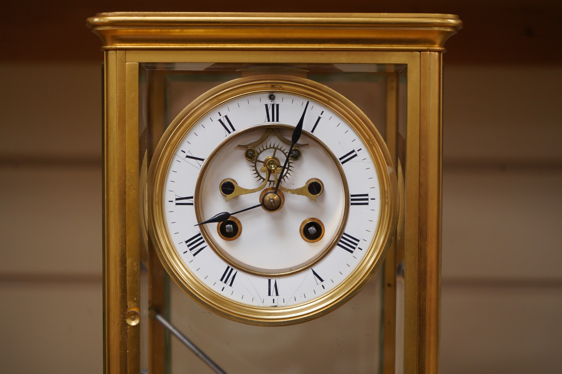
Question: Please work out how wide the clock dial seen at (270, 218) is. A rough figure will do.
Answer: Around 12 cm.

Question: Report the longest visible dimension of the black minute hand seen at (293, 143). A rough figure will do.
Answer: Around 5 cm.

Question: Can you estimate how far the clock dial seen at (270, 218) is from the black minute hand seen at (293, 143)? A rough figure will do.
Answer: Around 4 cm.

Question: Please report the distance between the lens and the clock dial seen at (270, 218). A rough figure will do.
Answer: Around 26 cm.

